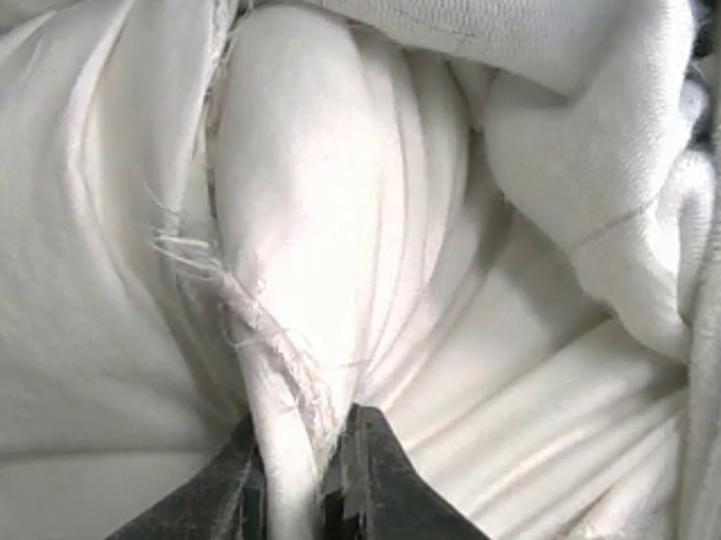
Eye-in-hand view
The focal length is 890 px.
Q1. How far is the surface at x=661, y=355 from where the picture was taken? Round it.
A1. Depth: 17 centimeters.

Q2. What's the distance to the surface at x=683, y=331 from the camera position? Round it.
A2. I'd estimate 16 centimeters.

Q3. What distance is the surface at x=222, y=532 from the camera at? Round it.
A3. I'd say 9 centimeters.

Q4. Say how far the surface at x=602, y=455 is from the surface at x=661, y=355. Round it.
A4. approx 2 centimeters

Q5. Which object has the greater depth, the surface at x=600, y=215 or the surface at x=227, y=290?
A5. Farther: the surface at x=600, y=215

